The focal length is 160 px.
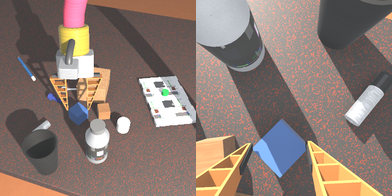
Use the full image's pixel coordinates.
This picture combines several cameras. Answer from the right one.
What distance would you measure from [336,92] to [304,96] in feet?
0.12

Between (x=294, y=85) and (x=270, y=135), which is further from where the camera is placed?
(x=294, y=85)

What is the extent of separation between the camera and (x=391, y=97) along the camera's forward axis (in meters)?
0.18

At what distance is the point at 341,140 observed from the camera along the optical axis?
0.17m

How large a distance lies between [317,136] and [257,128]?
0.224 ft

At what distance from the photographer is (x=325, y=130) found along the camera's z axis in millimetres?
176

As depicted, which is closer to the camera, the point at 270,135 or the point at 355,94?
the point at 270,135

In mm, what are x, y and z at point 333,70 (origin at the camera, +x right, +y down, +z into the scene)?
(47, -32, 183)

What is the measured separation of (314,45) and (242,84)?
95 mm

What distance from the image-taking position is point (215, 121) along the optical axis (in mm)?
174

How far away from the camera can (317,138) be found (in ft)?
0.57

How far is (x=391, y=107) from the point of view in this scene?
0.591 ft

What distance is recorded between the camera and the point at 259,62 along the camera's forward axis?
7.10 inches

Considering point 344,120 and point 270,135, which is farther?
point 344,120

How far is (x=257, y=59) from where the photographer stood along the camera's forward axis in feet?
0.55

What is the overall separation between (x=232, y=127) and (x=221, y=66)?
2.82 inches

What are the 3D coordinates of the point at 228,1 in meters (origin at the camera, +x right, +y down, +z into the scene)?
(-0.039, -0.058, 0.093)
